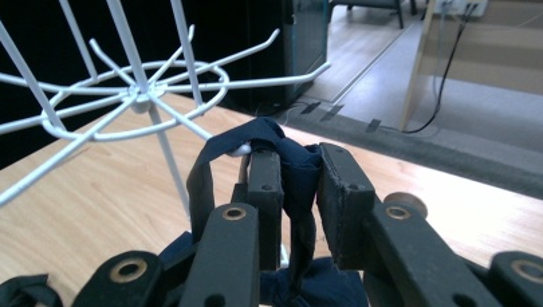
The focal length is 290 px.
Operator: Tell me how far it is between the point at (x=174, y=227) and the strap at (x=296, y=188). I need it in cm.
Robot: 28.7 cm
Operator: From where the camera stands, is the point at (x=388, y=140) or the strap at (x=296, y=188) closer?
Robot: the strap at (x=296, y=188)
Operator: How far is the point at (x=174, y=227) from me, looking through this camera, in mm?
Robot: 344 mm
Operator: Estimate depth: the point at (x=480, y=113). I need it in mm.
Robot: 1602 mm
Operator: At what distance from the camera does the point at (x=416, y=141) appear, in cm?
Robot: 146.4 cm
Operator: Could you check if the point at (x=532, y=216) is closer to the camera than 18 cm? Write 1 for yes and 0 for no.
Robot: 0
